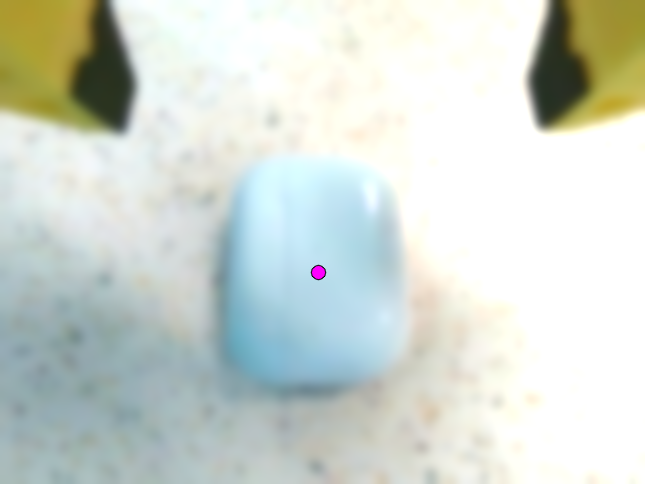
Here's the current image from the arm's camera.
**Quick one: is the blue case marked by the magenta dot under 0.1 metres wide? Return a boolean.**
true

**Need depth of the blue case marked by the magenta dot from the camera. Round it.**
0.12 metres

